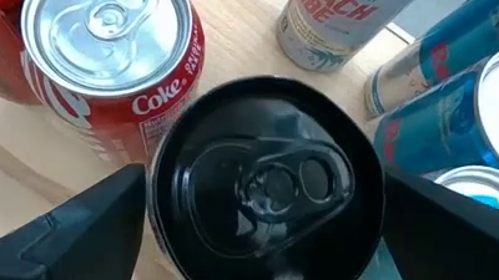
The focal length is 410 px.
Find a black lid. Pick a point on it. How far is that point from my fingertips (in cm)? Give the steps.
Where the fingertips would meet: pixel (271, 187), depth ≈ 10.9 cm
Black lid: pixel (265, 192), depth ≈ 9.4 cm
Ahead = object depth - fingertip depth = 9.4 - 10.9 = -1.5 cm
Right of the fingertips ≈ -0.3 cm
Down from the fingertips ≈ -0.2 cm
Distance = sqrt(ahead^2 + right^2 + down^2) = sqrt((-1.5)^2 + (-0.3)^2 + (-0.2)^2) = 1.5 cm
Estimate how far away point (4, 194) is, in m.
0.268
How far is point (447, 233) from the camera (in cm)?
7.7
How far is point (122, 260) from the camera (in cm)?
8.7
